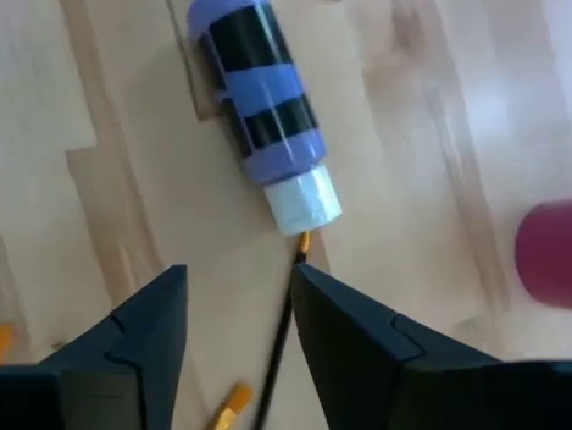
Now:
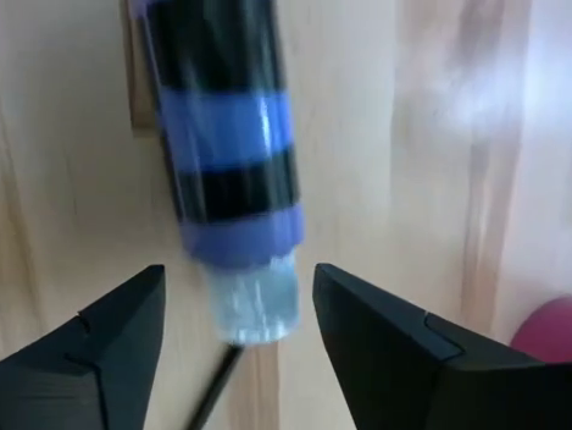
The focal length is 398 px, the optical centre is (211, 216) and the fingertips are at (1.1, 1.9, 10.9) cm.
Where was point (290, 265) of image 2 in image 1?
[324, 169]
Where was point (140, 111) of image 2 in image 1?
[201, 108]
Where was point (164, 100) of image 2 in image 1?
[226, 80]
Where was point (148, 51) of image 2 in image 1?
[211, 56]
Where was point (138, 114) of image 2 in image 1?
[200, 110]
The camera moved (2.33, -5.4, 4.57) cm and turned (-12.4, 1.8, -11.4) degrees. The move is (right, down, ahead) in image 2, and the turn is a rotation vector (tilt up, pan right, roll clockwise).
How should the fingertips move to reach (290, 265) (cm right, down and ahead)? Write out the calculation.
In image 1: (324, 169)
Lens distortion: small
Without the rotation = (324, 169) rotated by (12.4, -1.8, 11.4) degrees = (331, 103)
Disparity in y = 103 - 265 = -162 px
Pixels from centre = 103 - 216 = -113 px
Depth = (focal length × move down - pixels from centre × move ahead) / disparity = (398 × (-5.4) - (-113) × 4.57) / (-162) = (-2149.2 - (-516.41)) / (-162) = -1632.79 / (-162) = 10.1 cm
Right of the camera = (x - centre x) × depth / focal length = (290 - 211) × 10.1 / 398 = 2.0 cm
Down from the camera = (y - centre y) × depth / focal length = (265 - 216) × 10.1 / 398 = 1.2 cm
Offset = (right, down, depth) - fingertips = (2.0, 1.2, 10.1) - (1.1, 1.9, 10.9) = (0.9, -0.7, -0.8) cm
Between the fingers? yes
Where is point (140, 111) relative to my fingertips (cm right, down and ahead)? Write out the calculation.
In image 1: (201, 108)
Lens distortion: small
Without the rotation = (201, 108) rotated by (12.4, -1.8, 11.4) degrees = (220, 7)
Disparity in y = 7 - 111 = -104 px
Pixels from centre = 7 - 216 = -209 px
Depth = (focal length × move down - pixels from centre × move ahead) / disparity = (398 × (-5.4) - (-209) × 4.57) / (-104) = (-2149.2 - (-955.13)) / (-104) = -1194.07 / (-104) = 11.5 cm
Right of the camera = (x - centre x) × depth / focal length = (140 - 211) × 11.5 / 398 = -2.1 cm
Down from the camera = (y - centre y) × depth / focal length = (111 - 216) × 11.5 / 398 = -3.0 cm
Offset = (right, down, depth) - fingertips = (-2.1, -3.0, 11.5) - (1.1, 1.9, 10.9) = (-3.2, -4.9, 0.6) cm
Between the fingers? no
